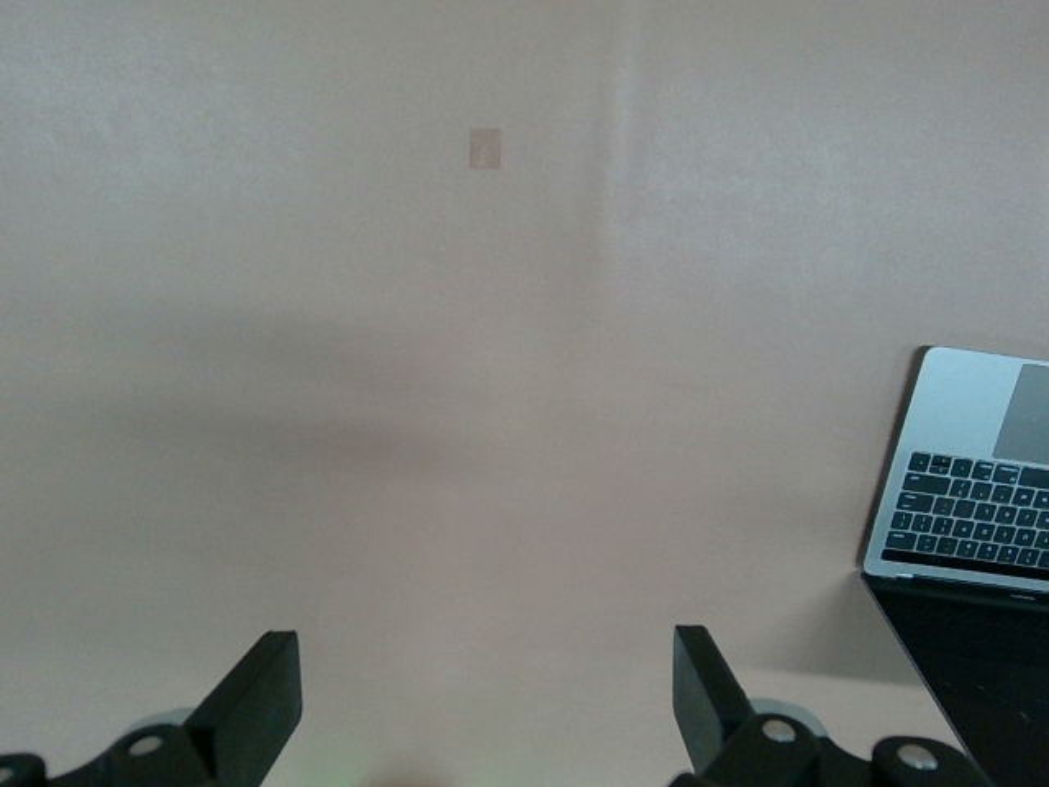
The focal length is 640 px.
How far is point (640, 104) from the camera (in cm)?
48.3
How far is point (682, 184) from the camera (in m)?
0.497
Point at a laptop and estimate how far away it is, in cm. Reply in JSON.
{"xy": [956, 556], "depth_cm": 56.5}
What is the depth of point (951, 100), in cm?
48.1
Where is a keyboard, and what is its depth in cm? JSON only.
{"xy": [974, 515], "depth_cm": 55.6}
